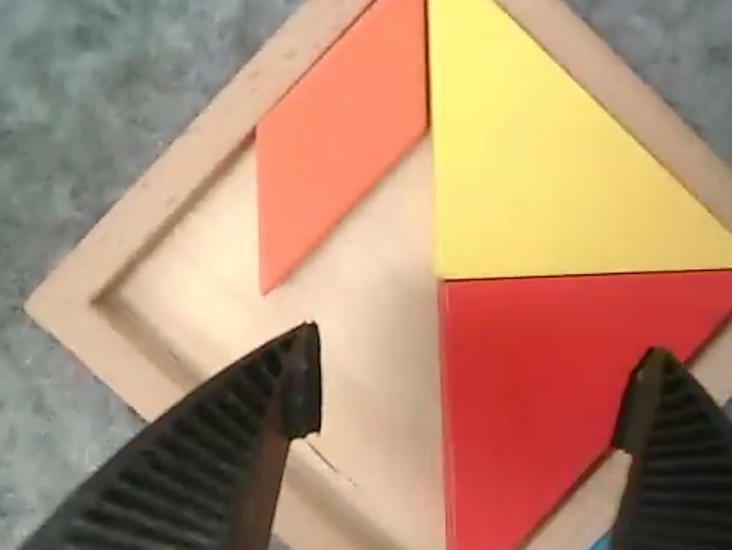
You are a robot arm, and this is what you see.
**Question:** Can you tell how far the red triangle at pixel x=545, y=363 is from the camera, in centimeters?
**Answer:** 15.1 centimeters

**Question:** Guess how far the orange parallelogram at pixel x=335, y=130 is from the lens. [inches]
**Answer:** 5.8 inches

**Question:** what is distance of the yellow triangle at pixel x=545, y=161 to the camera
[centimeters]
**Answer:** 14.8 centimeters

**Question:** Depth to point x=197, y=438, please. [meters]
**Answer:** 0.098 meters

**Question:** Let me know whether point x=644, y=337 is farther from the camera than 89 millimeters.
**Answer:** yes

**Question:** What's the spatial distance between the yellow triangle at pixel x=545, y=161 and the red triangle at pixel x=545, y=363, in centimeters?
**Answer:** 4.3 centimeters

